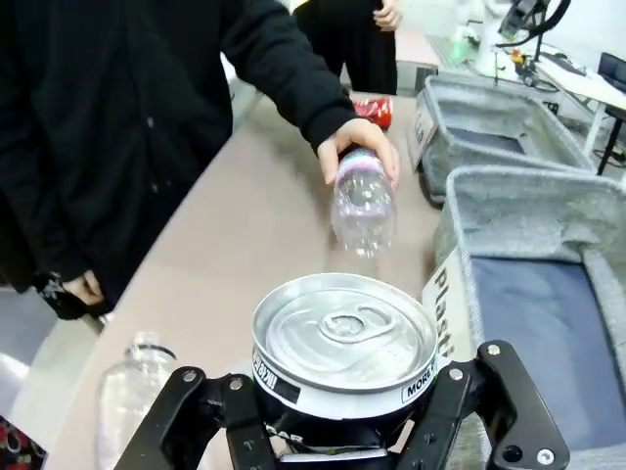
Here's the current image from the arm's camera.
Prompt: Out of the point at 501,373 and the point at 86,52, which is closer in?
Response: The point at 501,373.

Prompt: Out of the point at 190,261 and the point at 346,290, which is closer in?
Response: The point at 346,290.

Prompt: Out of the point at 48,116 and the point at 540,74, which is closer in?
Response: The point at 48,116.

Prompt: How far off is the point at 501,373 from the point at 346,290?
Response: About 5.9 cm.

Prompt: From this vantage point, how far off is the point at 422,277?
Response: About 34.4 cm.

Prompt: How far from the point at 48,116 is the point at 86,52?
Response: About 9.6 cm.

